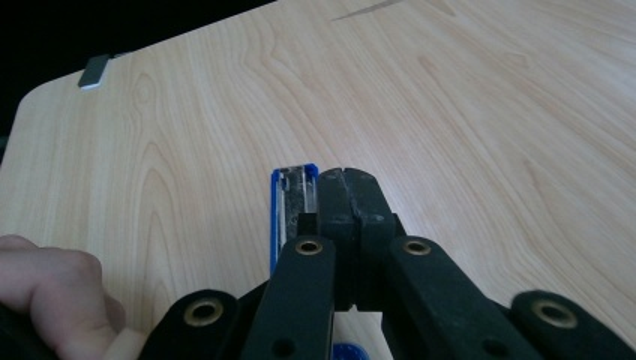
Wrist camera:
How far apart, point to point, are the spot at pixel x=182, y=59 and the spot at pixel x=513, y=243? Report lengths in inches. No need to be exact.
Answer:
12 in
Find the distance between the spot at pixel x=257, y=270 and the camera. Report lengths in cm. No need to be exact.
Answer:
18 cm
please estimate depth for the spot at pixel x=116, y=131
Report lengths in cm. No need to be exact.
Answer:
27 cm
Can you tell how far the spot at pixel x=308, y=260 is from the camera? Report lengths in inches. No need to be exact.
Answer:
3 in
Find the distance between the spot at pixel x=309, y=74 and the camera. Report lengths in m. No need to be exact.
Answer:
0.27 m
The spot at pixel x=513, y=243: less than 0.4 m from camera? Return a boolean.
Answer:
true
